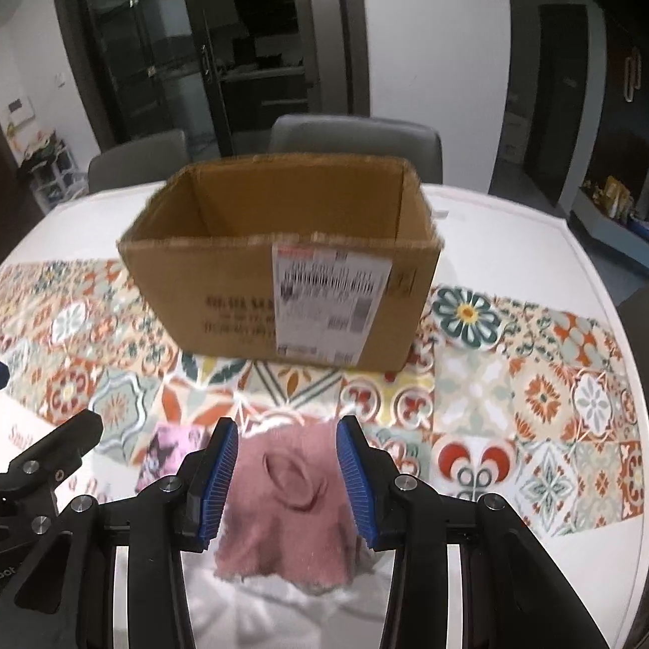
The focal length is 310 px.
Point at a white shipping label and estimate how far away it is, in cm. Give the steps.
Position in the image: (327, 294)
Opposite edges: (274, 299), (375, 312)
Size in the image = √((375 - 274)² + (312 - 299)²) = 102 px
True size ≈ 7.3 cm
Depth = focal length · true size / size in the image = 310 · 7.3 / 102 = 22.2 cm
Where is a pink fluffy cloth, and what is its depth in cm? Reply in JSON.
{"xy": [288, 519], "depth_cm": 19.9}
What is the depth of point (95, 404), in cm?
30.1
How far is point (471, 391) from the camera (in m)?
0.261
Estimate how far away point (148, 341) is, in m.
0.344
